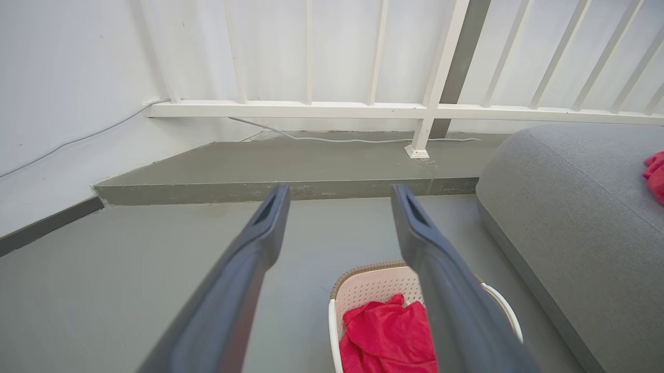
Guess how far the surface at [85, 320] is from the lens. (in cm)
48.7

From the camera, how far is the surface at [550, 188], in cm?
48.6

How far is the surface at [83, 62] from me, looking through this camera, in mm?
550

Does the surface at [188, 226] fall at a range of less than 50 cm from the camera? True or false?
false

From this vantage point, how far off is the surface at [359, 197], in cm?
82.4

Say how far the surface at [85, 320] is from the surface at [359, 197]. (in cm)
72.5

